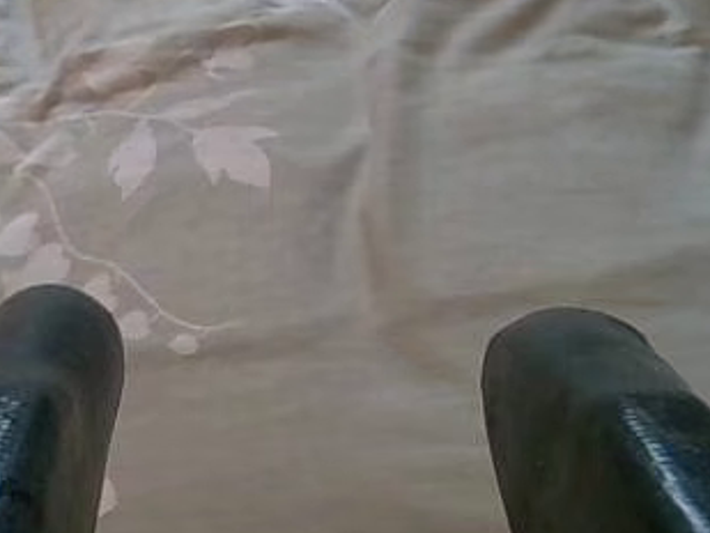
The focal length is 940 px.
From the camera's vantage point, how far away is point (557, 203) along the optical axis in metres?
0.354

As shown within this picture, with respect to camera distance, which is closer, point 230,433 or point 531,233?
point 230,433

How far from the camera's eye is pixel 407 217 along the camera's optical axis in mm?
351

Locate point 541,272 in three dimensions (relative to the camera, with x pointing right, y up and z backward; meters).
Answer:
(0.064, -0.002, -0.339)

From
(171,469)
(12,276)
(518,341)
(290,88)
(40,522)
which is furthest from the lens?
(290,88)

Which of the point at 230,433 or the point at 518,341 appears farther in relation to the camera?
the point at 230,433

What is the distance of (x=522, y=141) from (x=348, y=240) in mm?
81

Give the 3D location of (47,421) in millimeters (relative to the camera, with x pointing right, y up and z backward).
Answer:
(-24, -12, -70)

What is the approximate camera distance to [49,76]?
1.273ft

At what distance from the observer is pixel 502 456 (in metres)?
0.105

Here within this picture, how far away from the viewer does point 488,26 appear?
0.401 metres

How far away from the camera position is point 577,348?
0.091 m

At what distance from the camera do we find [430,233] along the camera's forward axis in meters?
0.348

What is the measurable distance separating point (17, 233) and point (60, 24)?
11.2 centimetres

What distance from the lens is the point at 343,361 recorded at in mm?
320

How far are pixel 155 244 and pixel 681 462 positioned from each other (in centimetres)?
29.3

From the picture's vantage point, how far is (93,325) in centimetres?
9.5

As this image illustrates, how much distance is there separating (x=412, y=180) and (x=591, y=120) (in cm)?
7.5

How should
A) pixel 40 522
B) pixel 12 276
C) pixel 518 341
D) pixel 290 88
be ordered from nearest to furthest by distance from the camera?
pixel 40 522 < pixel 518 341 < pixel 12 276 < pixel 290 88

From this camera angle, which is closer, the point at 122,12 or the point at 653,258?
the point at 653,258

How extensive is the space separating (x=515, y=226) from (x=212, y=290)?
113 millimetres

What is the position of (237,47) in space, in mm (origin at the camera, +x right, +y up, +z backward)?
(-51, 94, -397)

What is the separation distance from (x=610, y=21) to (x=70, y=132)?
8.98 inches
